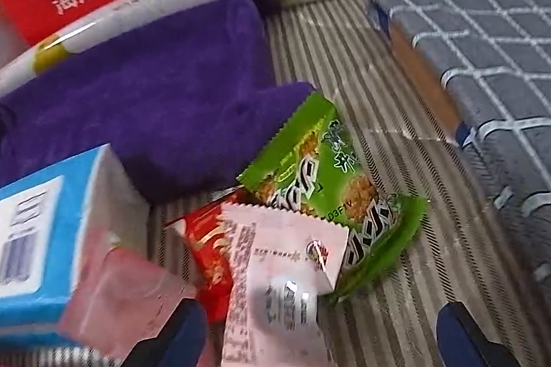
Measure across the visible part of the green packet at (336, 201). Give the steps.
True size ≈ 7.8 cm
Edge pixels: (274, 136), (394, 261)
Size in pixels = sqrt((394 - 274)^2 + (261 - 136)^2) = 173 px
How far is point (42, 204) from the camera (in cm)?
14.4
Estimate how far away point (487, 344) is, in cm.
8.3
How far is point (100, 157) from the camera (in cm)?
15.8
